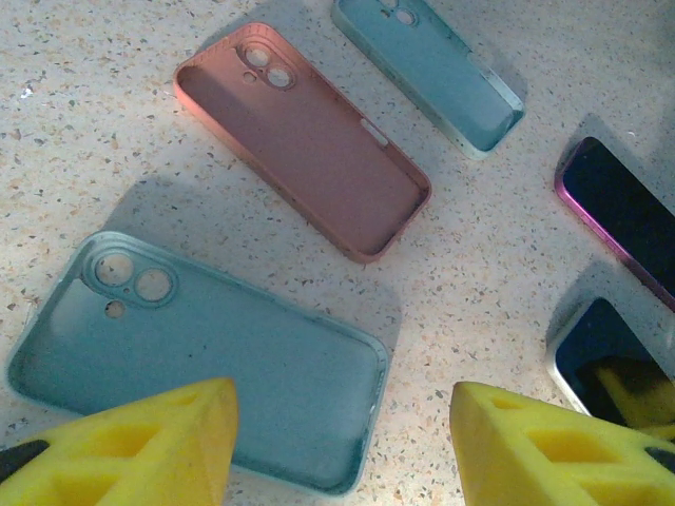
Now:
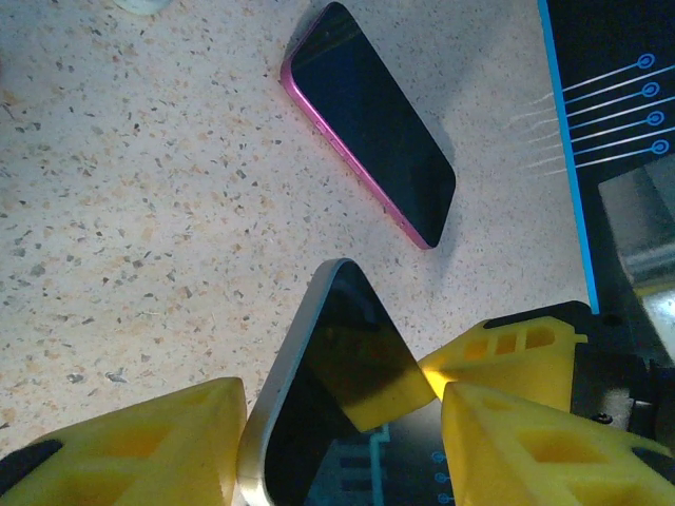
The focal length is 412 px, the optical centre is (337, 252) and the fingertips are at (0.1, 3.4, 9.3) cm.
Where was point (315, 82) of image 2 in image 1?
[580, 189]
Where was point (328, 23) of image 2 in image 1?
[584, 150]
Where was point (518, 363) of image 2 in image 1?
out of view
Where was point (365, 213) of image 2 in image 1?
[625, 282]
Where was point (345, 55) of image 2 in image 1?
[601, 170]
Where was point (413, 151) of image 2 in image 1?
[671, 245]
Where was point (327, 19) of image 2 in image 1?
[583, 148]
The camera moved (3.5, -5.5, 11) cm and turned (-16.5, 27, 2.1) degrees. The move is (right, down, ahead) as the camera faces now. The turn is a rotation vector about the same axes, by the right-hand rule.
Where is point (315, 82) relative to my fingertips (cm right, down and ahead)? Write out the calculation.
Match in image 1: (580, 189)
Lens distortion: small
Corrected for the turn = (580, 189) rotated by (16.5, -27, -2.1) degrees = (367, 70)
Shift in x = 367 - 315 = 52 px
Pixels from centre = 367 - 337 = 30 px
Depth = (focal length × move right - pixels from centre × move ahead) / shift = (412 × 3.5 - 30 × 11) / 52 = (1442 - 330) / 52 = 1112 / 52 = 21.4 cm
Right of the camera = (x - centre x) × depth / focal length = (315 - 337) × 21.4 / 412 = -1.1 cm
Down from the camera = (y - centre y) × depth / focal length = (82 - 252) × 21.4 / 412 = -8.8 cm
Offset = (right, down, depth) - fingertips = (-1.1, -8.8, 21.4) - (0.1, 3.4, 9.3) = (-1.2, -12.2, 12.1) cm
Between the fingers? no
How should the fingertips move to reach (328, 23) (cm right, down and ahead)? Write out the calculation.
Match in image 1: (584, 150)
Lens distortion: too large to triangulate
Estimated depth ≈ 21.4 cm
Right of the camera = (x - centre x) × depth / focal length = (328 - 337) × 21.4 / 412 = -0.5 cm
Down from the camera = (y - centre y) × depth / focal length = (23 - 252) × 21.4 / 412 = -11.9 cm
Offset = (right, down, depth) - fingertips = (-0.5, -11.9, 21.4) - (0.1, 3.4, 9.3) = (-0.6, -15.3, 12.1) cm
Between the fingers? no
